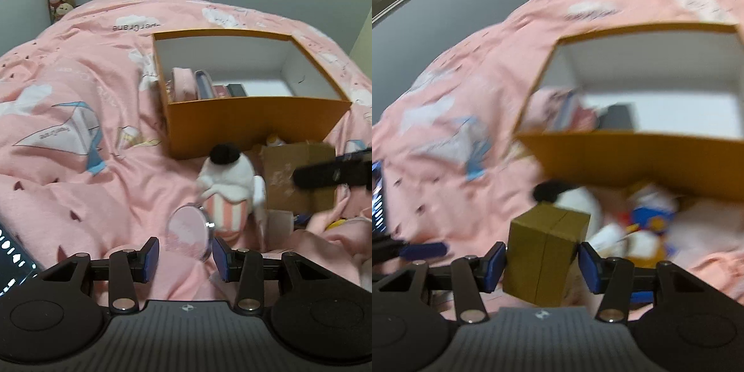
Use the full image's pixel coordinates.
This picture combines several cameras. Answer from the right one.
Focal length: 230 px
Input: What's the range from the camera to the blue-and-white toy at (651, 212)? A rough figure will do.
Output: 0.23 meters.
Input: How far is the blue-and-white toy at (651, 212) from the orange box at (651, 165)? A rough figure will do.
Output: 0.05 meters.
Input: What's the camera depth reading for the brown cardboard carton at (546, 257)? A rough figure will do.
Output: 0.12 meters.
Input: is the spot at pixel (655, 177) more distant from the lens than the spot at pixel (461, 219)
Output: Nope.
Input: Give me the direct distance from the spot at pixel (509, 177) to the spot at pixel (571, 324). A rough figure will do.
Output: 0.33 meters.
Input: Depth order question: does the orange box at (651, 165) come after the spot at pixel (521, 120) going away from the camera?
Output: Nope.
